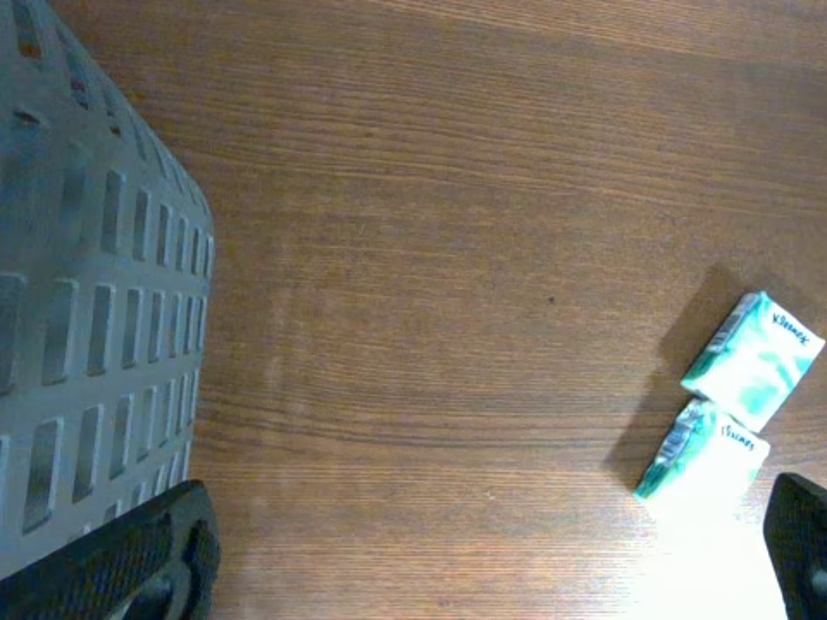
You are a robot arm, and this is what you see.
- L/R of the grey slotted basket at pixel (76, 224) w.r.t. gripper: left
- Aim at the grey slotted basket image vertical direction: up
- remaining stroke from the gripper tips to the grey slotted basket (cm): 7
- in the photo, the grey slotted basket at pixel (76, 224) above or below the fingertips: above
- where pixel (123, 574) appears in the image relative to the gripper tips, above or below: below
